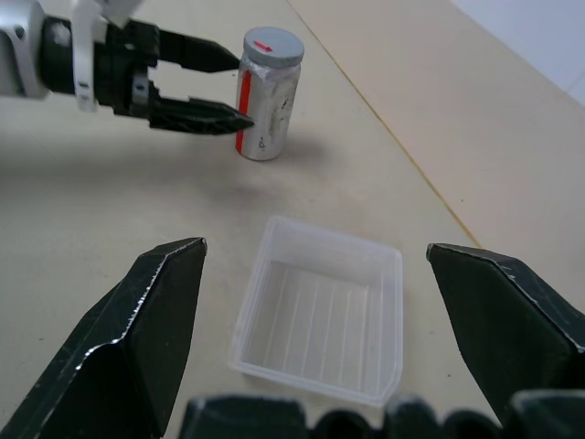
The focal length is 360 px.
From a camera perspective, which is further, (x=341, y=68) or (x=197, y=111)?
(x=341, y=68)

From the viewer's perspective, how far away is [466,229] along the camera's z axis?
13.40 inches

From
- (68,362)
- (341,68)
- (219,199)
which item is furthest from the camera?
(341,68)

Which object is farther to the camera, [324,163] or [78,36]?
[324,163]

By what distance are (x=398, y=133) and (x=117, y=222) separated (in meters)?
0.31

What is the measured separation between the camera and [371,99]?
45.4 centimetres

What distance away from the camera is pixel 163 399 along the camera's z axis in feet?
0.23

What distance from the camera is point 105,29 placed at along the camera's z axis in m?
0.23

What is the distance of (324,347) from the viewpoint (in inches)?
9.77

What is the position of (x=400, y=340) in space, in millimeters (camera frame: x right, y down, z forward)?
(75, 81, 239)

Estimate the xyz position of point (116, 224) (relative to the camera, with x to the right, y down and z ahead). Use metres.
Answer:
(-0.133, 0.004, 0.278)

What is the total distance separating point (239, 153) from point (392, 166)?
0.16 metres

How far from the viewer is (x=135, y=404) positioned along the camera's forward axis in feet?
0.21

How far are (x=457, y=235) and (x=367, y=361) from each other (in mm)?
158

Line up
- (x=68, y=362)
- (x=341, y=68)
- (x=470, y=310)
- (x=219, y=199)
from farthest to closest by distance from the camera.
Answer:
(x=341, y=68), (x=219, y=199), (x=470, y=310), (x=68, y=362)

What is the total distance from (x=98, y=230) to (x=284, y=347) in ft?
0.54

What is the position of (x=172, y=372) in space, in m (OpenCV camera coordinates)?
(-0.024, 0.032, 0.075)

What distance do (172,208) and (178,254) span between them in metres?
0.23

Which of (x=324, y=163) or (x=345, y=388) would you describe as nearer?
(x=345, y=388)

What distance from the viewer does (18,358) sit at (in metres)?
0.21

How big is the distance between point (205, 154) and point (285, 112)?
0.09 meters

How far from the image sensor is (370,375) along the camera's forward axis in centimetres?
24.0

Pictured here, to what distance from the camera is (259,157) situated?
0.34 m
